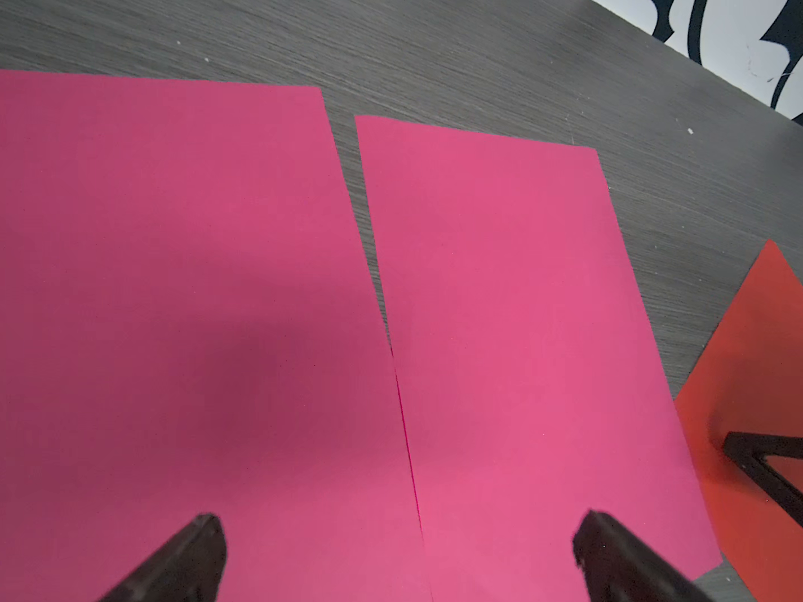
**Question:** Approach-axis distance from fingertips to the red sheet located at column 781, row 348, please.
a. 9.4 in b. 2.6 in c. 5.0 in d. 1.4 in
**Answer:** a

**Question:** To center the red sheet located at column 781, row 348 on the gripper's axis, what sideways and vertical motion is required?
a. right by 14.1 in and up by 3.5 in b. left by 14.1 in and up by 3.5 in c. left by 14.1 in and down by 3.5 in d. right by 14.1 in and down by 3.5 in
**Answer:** d

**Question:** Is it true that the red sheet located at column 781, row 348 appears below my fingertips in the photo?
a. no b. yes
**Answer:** a

